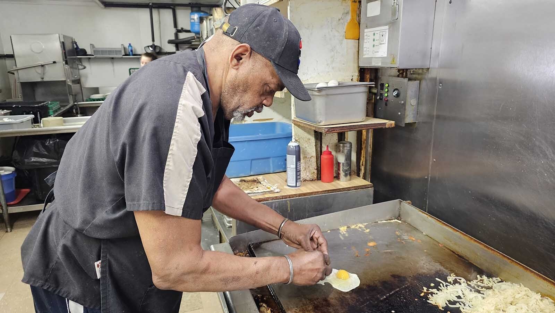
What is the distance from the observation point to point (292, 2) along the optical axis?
2.02 metres

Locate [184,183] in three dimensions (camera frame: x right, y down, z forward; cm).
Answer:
(-23, 7, 86)

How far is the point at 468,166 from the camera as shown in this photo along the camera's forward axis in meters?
1.60

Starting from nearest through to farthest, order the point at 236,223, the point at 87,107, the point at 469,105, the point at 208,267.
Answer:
the point at 208,267 < the point at 469,105 < the point at 236,223 < the point at 87,107

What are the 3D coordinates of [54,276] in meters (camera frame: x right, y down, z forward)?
(-0.73, 0.39, 1.14)

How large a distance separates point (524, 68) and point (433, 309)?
0.96 metres

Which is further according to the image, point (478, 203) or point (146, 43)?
point (146, 43)

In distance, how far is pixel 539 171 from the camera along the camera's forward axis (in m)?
1.32

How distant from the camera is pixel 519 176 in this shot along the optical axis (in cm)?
139

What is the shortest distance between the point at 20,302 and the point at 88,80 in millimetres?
5133

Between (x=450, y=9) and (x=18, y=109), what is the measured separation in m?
4.57

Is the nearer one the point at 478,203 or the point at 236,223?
the point at 478,203

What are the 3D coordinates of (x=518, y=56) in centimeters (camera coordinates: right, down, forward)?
(93, -39, 134)

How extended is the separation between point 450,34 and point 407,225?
94 cm

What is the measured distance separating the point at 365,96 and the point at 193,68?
124cm

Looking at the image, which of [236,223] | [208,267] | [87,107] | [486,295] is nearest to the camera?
[208,267]

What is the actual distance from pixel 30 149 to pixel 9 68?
11.5 ft

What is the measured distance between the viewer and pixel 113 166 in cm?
93

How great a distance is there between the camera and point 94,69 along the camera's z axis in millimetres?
6629

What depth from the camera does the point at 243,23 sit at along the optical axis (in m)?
1.02

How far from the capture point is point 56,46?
5293 millimetres

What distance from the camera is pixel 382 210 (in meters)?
1.77
